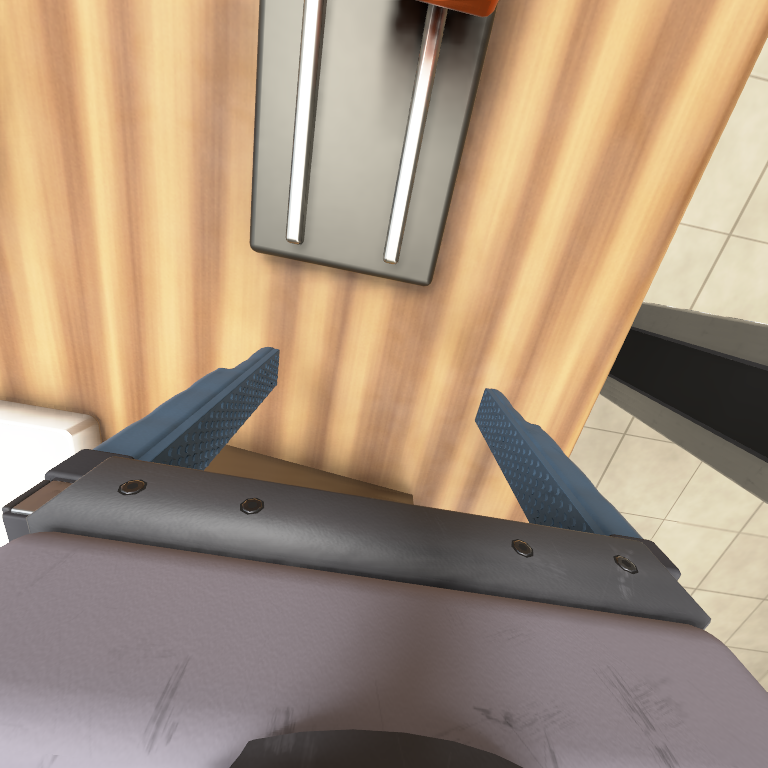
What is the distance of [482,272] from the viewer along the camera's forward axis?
22.8 centimetres

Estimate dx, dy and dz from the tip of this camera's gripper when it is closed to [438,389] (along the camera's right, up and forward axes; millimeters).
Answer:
(45, -3, 52)

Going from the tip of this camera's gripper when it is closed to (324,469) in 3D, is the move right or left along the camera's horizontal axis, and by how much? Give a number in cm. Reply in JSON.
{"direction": "left", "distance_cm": 5.0}

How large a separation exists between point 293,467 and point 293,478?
1.4 cm

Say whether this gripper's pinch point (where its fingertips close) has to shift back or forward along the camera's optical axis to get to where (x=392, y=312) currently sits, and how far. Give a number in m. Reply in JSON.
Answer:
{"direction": "forward", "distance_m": 0.030}

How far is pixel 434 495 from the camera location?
298 mm

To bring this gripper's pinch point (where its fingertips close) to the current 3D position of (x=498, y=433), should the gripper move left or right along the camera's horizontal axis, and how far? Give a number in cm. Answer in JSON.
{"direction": "right", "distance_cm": 6.3}

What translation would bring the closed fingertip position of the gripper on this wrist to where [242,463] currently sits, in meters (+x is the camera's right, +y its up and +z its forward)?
(-0.112, -0.063, 0.058)

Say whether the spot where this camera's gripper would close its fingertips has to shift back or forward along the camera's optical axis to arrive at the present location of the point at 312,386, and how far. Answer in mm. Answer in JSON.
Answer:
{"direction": "forward", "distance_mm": 52}

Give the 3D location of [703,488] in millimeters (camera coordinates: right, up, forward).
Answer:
(1253, -410, 1290)

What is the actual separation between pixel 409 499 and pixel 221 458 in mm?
161

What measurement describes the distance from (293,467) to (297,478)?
0.045 feet

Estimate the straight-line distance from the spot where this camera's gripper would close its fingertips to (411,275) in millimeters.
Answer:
74

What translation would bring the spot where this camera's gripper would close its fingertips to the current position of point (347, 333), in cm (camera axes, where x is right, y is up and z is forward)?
(-2.5, 3.9, 3.6)

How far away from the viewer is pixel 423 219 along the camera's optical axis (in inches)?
7.88

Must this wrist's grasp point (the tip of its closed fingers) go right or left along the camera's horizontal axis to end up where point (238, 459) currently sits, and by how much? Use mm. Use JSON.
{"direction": "left", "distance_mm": 117}

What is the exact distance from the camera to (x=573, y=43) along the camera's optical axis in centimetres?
18.3

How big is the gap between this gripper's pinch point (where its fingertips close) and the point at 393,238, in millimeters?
89

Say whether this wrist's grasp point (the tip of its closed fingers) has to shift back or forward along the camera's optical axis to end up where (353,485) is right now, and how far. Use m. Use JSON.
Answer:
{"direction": "forward", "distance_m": 0.076}

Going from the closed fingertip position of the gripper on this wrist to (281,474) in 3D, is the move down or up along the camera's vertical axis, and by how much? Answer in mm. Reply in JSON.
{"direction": "down", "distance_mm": 73}
